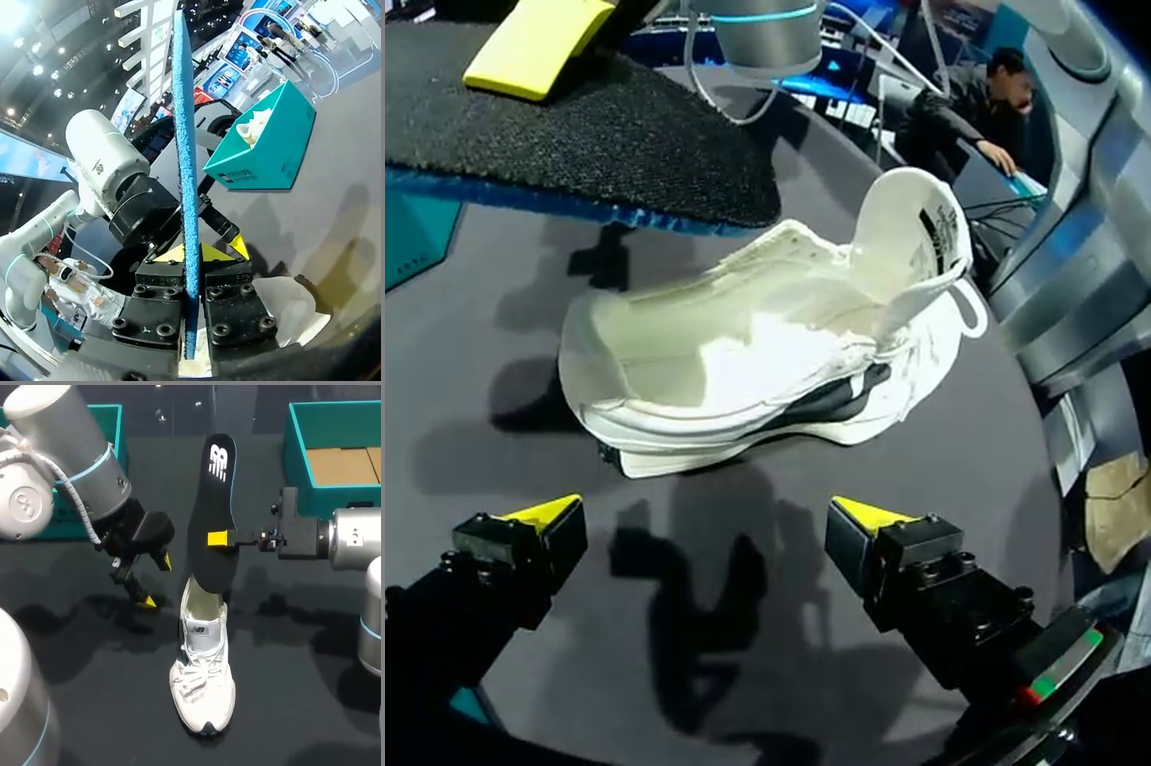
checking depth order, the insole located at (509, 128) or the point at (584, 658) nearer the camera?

The insole located at (509, 128).

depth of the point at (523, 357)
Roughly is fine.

0.21 m.

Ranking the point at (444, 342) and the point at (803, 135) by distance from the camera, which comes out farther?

The point at (803, 135).

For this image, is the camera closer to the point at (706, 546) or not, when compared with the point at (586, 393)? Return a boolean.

False

